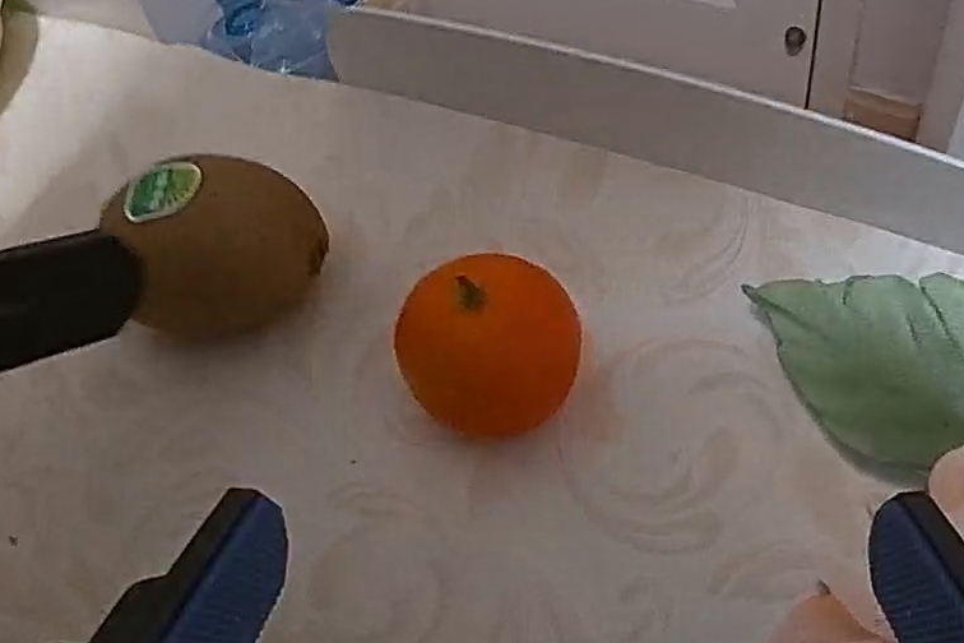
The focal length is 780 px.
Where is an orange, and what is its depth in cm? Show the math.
Position in the image: (490, 343)
Opposite edges: (403, 379), (578, 314)
Size in pixels = √((578 − 403)² + (379 − 314)²) = 187 px
Actual size ≈ 3.7 cm
Distance from the camera = focal length × actual size ÷ size in pixels = 780 × 3.7 ÷ 187 = 15.4 cm
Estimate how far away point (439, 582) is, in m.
0.147
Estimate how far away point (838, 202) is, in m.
0.172
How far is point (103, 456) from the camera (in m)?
0.169
